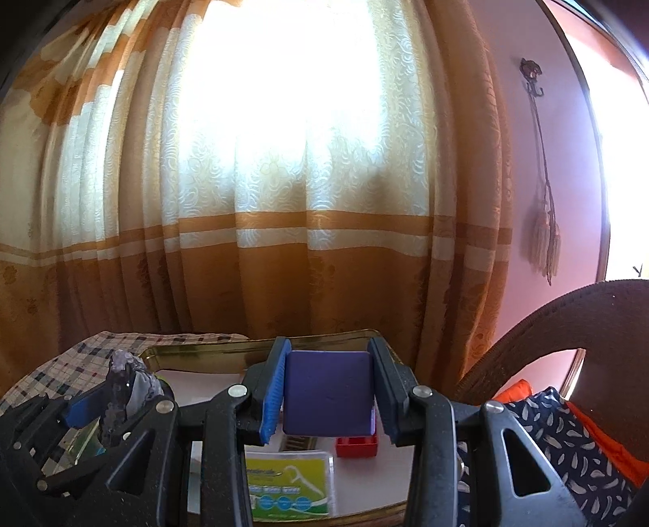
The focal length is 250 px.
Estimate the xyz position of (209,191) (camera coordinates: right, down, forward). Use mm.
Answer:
(-257, -192, 477)

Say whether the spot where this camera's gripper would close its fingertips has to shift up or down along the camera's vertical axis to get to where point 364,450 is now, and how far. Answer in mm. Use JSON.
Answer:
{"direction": "down", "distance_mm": 92}

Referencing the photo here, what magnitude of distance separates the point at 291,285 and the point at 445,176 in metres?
0.346

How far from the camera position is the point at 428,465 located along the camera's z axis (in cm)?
4.5

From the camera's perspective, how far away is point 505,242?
0.391m

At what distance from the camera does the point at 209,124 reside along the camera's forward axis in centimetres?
42.4

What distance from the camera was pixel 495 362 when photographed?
0.317 m

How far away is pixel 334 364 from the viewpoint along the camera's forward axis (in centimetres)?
10.3

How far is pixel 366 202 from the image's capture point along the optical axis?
1.520 ft

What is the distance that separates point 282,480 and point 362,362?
0.097m

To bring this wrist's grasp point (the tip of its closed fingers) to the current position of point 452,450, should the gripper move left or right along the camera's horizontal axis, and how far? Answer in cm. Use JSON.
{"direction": "right", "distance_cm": 3.1}

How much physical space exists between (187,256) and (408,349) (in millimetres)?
490

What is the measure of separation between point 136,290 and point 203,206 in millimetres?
324

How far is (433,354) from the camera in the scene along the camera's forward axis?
390mm

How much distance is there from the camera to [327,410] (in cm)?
9.3

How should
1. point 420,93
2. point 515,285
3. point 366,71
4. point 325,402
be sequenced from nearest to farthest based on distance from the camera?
point 325,402 → point 420,93 → point 366,71 → point 515,285

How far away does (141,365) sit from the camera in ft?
0.390

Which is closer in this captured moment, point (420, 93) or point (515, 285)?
point (420, 93)

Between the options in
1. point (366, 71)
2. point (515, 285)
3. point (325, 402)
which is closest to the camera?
point (325, 402)

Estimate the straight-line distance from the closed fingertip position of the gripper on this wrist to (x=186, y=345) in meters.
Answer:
0.217

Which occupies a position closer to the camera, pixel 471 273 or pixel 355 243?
pixel 471 273

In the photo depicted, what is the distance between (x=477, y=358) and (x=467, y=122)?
0.464 meters

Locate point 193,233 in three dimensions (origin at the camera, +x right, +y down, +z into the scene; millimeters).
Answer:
(-287, -98, 473)

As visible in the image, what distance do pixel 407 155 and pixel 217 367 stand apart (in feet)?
1.354

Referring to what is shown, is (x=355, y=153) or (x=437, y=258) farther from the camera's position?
(x=355, y=153)

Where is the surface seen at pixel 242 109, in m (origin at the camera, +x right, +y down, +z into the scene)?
(-0.170, -0.340, 0.392)

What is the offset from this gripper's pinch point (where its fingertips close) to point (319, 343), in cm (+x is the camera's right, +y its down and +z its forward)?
(-1.0, 3.6, 14.6)
